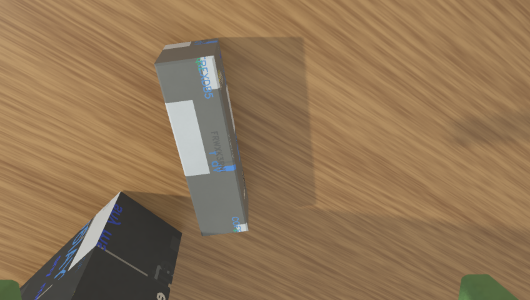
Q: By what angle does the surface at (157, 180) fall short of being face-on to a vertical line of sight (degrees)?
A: 0 degrees
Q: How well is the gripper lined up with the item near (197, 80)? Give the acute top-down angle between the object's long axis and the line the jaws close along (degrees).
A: 83 degrees
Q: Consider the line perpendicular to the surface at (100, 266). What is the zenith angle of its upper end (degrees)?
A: 90 degrees
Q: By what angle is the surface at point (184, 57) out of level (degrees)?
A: 89 degrees
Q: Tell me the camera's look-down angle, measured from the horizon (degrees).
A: 59 degrees
